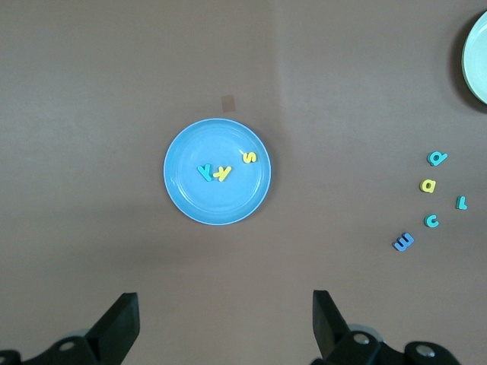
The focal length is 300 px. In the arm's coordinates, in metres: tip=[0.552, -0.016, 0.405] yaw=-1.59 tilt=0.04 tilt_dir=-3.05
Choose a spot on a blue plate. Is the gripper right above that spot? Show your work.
Blue plate: at (214, 144)
Where the gripper would land: (239, 191)
Offset right in the picture ≈ -0.046 m
Offset up in the picture ≈ 0.090 m
Picture right, in the arm's axes = (cos(yaw), sin(yaw)) = (cos(-1.59), sin(-1.59)) = (-0.019, -1.000)
Picture up, in the arm's axes = (-sin(yaw), cos(yaw)) = (1.000, -0.019)
Move = offset right × picture right + offset up × picture up = -0.046 × (-0.019, -1.000) + 0.090 × (1.000, -0.019) = (0.091, 0.044) m
Goal = tip + move = (0.552, -0.016) + (0.091, 0.044) = (0.643, 0.028) m
Distance to move = √(0.091² + 0.044²) = 0.101 m
Lined up (within 0.02 m)? 0.101 ≥ 0.02, so no
